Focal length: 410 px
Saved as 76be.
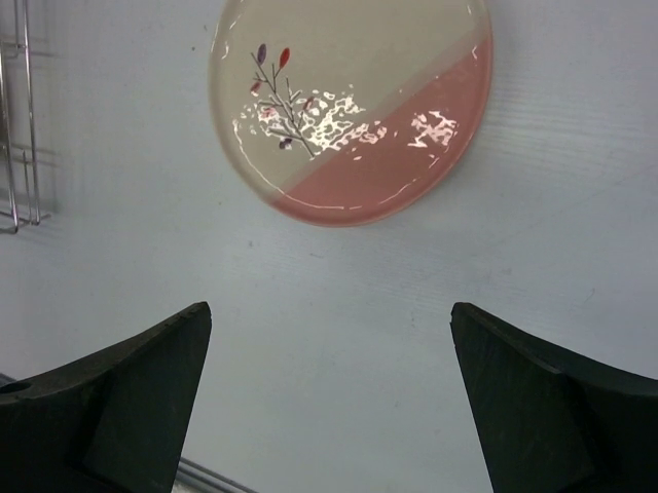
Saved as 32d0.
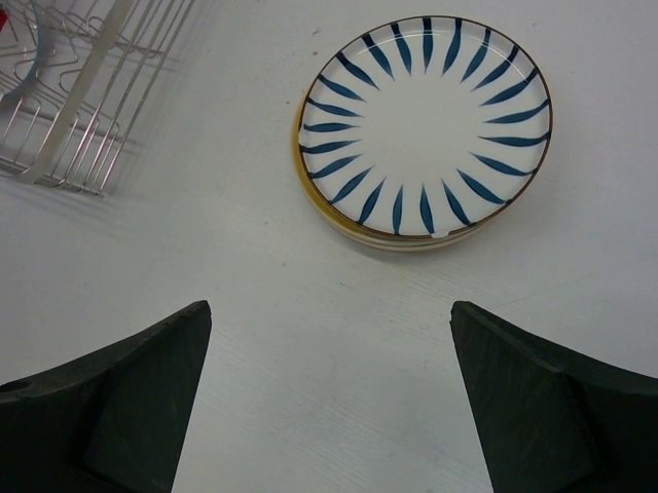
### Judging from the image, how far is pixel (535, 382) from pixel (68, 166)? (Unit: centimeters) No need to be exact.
53 cm

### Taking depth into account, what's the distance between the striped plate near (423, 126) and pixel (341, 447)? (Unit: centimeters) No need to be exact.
28 cm

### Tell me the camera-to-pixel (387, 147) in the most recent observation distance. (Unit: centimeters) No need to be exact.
34 cm

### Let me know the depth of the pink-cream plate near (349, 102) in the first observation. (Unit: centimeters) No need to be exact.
29 cm

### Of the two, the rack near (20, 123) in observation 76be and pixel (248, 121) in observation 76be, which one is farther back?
the rack near (20, 123) in observation 76be

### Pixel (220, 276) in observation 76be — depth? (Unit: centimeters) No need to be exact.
38 cm

